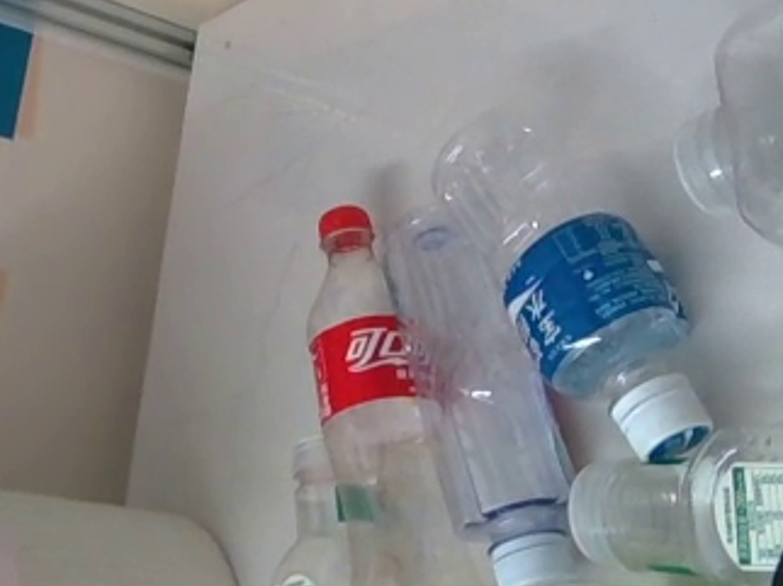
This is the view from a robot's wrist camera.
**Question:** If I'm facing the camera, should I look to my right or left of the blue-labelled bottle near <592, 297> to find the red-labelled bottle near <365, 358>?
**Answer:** right

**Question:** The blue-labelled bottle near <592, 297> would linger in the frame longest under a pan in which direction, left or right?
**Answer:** right

